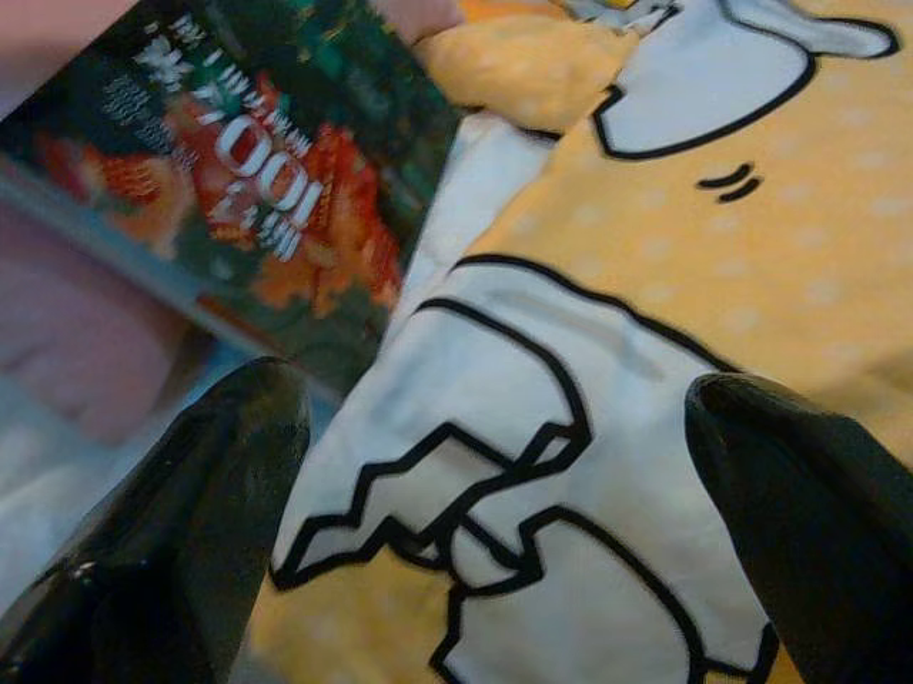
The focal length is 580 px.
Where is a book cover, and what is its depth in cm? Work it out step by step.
Pixel: (254, 148)
Opposite edges: (95, 40), (413, 246)
Apparent size = sqrt((413 - 95)^2 + (246 - 40)^2) = 379 px
Real size: about 14.2 cm
Distance = focal length * real size / apparent size = 580 * 14.2 / 379 = 21.7 cm
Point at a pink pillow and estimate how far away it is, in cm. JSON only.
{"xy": [90, 345], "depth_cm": 18.2}
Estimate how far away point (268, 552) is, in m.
0.085
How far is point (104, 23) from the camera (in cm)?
19.6
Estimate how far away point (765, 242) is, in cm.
20.7
